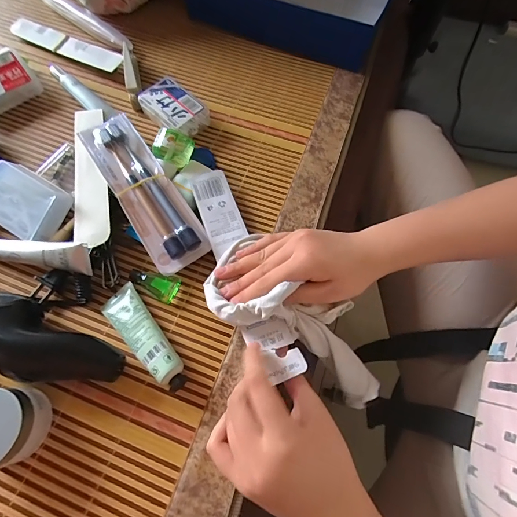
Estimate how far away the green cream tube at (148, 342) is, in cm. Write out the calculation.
Opposite edges: (114, 295), (183, 385)
Real size ≈ 10.4 cm
Size in pixels = √((183 − 114)² + (385 − 295)²) = 113 px
Focal length ≈ 330 px
Depth = focal length × real size / size in pixels = 330 × 10.4 / 113 = 30.4 cm
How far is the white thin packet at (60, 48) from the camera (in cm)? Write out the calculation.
Opposite edges: (10, 25), (121, 66)
Real size ≈ 17.9 cm
Size in pixels = √((121 − 10)² + (66 − 25)²) = 118 px
Depth = focal length × real size / size in pixels = 330 × 17.9 / 118 = 50.1 cm
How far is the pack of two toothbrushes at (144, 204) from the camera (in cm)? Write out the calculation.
Opposite edges: (102, 123), (189, 263)
Real size ≈ 18.5 cm
Size in pixels = √((189 − 102)² + (263 − 123)²) = 165 px
Depth = focal length × real size / size in pixels = 330 × 18.5 / 165 = 37.0 cm
